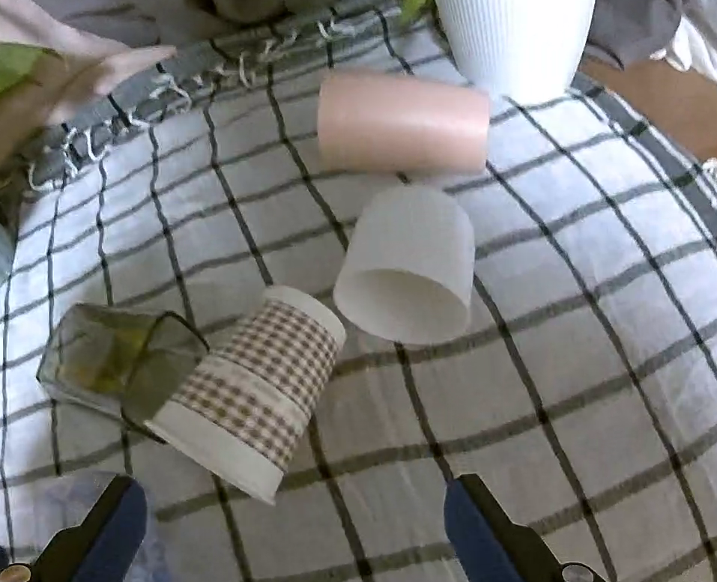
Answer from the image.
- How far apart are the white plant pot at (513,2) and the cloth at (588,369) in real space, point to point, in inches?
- approx 9.4 in
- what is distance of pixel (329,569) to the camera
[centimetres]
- About 19.2 cm.
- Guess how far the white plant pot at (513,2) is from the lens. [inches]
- 10.2 in, roughly.
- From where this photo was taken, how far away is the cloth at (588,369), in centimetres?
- It's 22.2 cm away.
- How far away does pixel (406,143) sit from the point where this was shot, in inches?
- Close to 10.9 in.
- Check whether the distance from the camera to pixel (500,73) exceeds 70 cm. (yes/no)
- no
